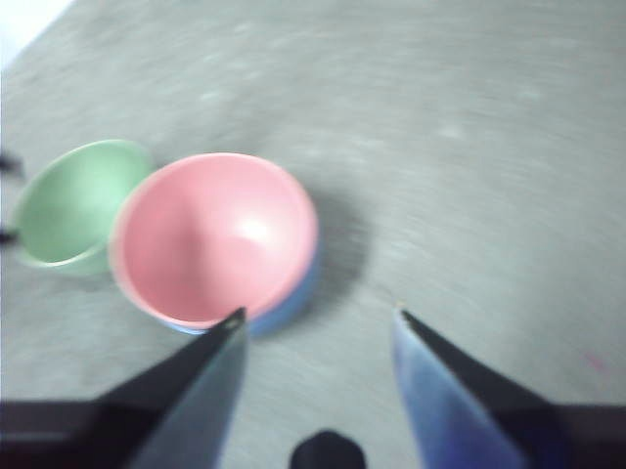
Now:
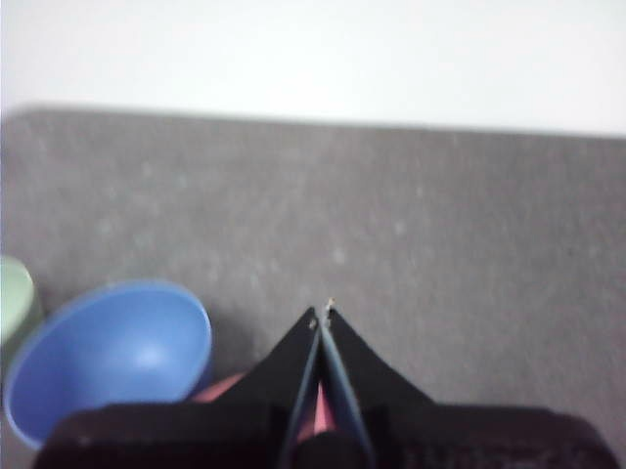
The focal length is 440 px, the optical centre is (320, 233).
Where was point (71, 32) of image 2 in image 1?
out of view
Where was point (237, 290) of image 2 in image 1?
[339, 169]
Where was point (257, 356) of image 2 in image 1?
[358, 240]
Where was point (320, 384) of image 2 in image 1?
on the gripper
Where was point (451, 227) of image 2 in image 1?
[602, 90]
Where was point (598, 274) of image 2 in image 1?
out of view
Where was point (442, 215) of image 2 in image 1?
[592, 74]
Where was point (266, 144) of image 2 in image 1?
out of view
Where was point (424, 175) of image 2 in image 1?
[576, 15]
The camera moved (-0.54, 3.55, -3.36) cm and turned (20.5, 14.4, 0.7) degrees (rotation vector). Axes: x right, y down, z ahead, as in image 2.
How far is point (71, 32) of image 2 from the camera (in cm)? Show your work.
Match in image 1: out of view, so can't triangulate
Depth by eye ≈ 80.8 cm
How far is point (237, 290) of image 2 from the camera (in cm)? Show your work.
Match in image 1: (339, 169)
Lens distortion: small
Without the rotation = (339, 169) rotated by (-20.5, -14.4, -0.7) degrees = (226, 330)
Disparity in y = 330 - 290 = 40 px
Pixels from centre = 330 - 233 = 97 px
Depth = (focal length × move down - pixels from centre × move ahead) / disparity = (440 × 3.55 - 97 × (-3.36)) / 40 = (1562 - (-325.92)) / 40 = 1887.92 / 40 = 47.2 cm
